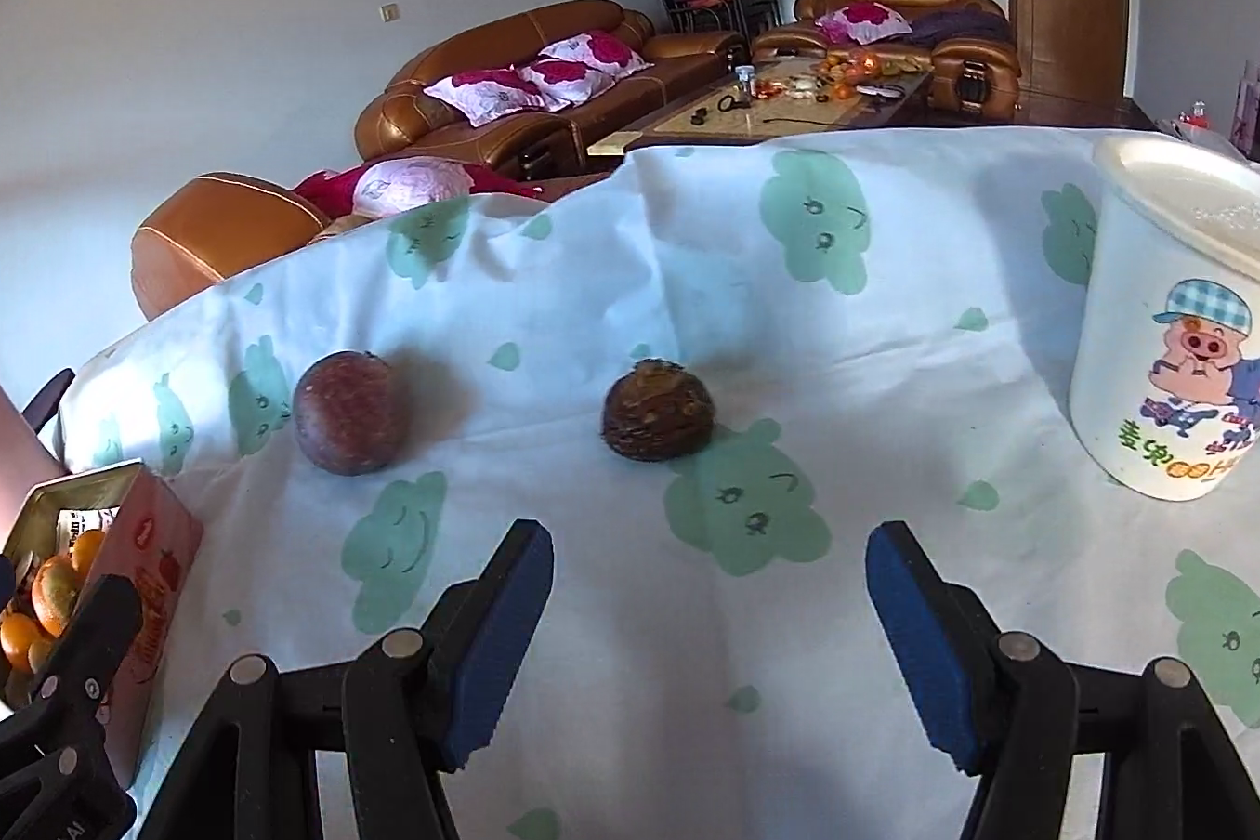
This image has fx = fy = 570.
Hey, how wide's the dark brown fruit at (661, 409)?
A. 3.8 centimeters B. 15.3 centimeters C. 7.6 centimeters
A
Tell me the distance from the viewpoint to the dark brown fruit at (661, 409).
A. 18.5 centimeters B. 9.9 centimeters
A
